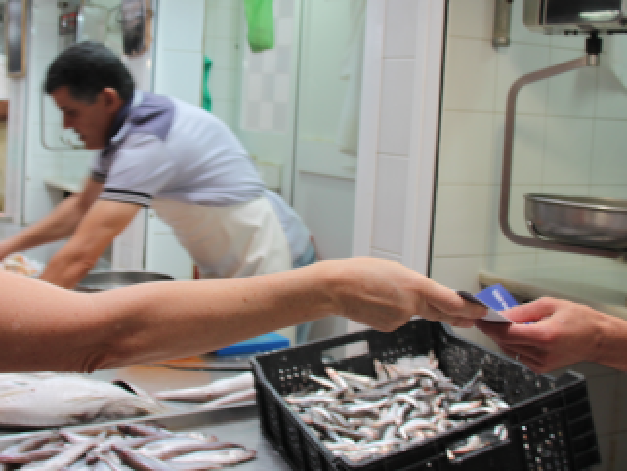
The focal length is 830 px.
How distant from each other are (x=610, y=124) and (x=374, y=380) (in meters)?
1.89

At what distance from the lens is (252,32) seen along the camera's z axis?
232 inches

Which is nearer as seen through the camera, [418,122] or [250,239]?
[418,122]

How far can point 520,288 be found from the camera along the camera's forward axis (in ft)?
10.1

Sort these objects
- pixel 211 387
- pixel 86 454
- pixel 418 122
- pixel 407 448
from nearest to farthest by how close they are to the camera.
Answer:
1. pixel 407 448
2. pixel 86 454
3. pixel 211 387
4. pixel 418 122

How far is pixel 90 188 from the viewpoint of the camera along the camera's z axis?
355 centimetres

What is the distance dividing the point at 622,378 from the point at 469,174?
114cm

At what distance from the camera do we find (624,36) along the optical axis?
11.1 feet

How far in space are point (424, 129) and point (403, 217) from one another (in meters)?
0.32

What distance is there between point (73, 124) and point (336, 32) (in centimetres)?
262

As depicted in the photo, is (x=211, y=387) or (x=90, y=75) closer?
(x=211, y=387)

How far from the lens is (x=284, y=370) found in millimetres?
2021

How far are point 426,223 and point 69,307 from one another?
199 centimetres

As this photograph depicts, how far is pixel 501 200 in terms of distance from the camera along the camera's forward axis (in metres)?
3.14

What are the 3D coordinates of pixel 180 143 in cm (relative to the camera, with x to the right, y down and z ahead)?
(-54, -37, 330)

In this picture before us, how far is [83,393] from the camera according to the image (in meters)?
2.10

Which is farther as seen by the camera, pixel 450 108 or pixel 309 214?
pixel 309 214

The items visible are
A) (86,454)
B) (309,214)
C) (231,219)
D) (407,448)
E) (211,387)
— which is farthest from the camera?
(309,214)

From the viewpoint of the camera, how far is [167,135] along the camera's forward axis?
3.25 metres

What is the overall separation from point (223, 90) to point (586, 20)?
4034mm

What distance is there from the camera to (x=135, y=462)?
1807 mm

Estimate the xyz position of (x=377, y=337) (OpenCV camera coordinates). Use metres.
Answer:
(0.16, 0.26, 2.14)

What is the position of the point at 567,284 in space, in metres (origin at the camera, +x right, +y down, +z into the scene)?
(0.92, 0.18, 3.11)
